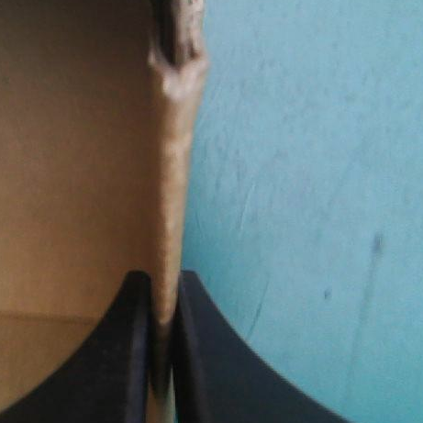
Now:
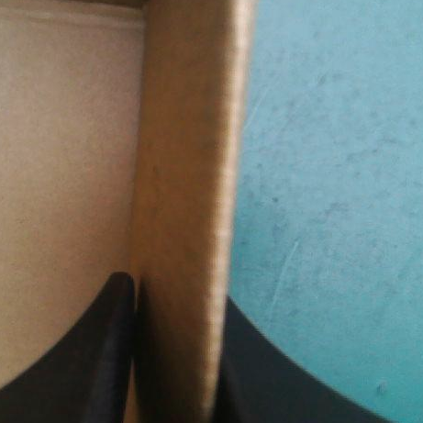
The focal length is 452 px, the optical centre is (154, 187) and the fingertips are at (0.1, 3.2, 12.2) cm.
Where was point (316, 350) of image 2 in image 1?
[275, 265]
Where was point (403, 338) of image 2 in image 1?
[337, 252]
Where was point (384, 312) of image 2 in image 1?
[322, 233]
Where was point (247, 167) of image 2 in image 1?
[216, 130]
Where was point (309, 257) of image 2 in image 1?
[263, 193]
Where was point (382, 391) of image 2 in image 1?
[327, 295]
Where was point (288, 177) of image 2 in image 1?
[244, 135]
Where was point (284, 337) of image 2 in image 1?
[251, 256]
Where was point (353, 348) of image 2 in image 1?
[302, 261]
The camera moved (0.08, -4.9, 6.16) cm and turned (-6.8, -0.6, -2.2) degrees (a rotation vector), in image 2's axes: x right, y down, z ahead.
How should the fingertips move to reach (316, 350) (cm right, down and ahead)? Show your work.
In image 1: (275, 265)
Lens distortion: small
With the camera's turn undone = (275, 265) rotated by (6.8, 0.6, 2.2) degrees = (276, 215)
Parallax in y = 215 − 350 = -135 px
Pixels from centre = 215 − 187 = 28 px
Depth = (focal length × move down − pixels from centre × move ahead) ÷ parallax = (452 × (-4.9) − 28 × 6.16) ÷ (-135) = (-2214.8 − 172.48) ÷ (-135) = -2387.28 ÷ (-135) = 17.7 cm
Right of the camera = (x − centre x) × depth ÷ focal length = (316 − 154) × 17.7 ÷ 452 = 6.3 cm
Down from the camera = (y − centre y) × depth ÷ focal length = (350 − 187) × 17.7 ÷ 452 = 6.4 cm
Offset = (right, down, depth) − fingertips = (6.3, 6.4, 17.7) − (0.1, 3.2, 12.2) = (6.2, 3.2, 5.5) cm
Is that point where the fingertips would close? no
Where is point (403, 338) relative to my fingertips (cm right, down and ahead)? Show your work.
In image 1: (337, 252)
Lens distortion: small
With the camera's turn undone = (337, 252) rotated by (6.8, 0.6, 2.2) degrees = (339, 205)
Parallax in y = 205 − 338 = -133 px
Pixels from centre = 205 − 187 = 18 px
Depth = (focal length × move down − pixels from centre × move ahead) ÷ parallax = (452 × (-4.9) − 18 × 6.16) ÷ (-133) = (-2214.8 − 110.88) ÷ (-133) = -2325.68 ÷ (-133) = 17.5 cm
Right of the camera ≈ 9.5 cm
Down from the camera ≈ 5.7 cm
Offset = (right, down, depth) − fingertips = (9.5, 5.7, 17.5) − (0.1, 3.2, 12.2) = (9.4, 2.5, 5.3) cm
Is that point where the fingertips would close? no
